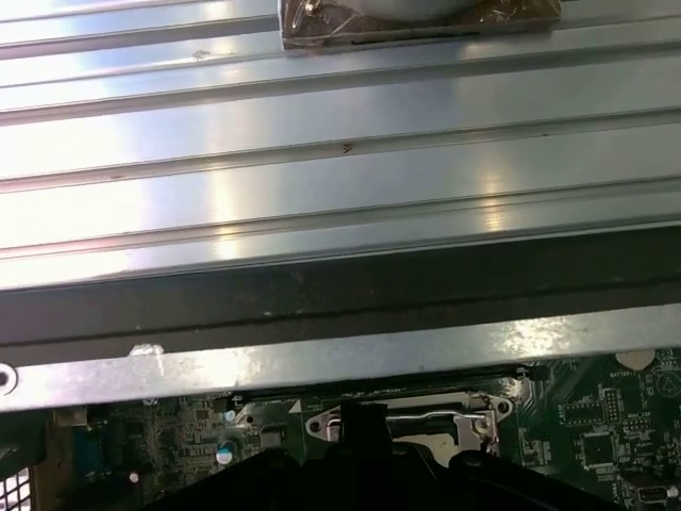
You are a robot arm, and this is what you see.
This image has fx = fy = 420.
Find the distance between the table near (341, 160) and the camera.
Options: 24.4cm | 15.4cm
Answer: 24.4cm
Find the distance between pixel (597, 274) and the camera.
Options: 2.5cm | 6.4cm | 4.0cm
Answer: 6.4cm
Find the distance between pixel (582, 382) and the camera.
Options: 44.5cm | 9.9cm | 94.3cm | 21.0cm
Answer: 21.0cm
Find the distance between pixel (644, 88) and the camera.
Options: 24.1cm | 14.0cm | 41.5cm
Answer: 24.1cm
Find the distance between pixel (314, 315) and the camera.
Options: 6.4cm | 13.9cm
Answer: 6.4cm
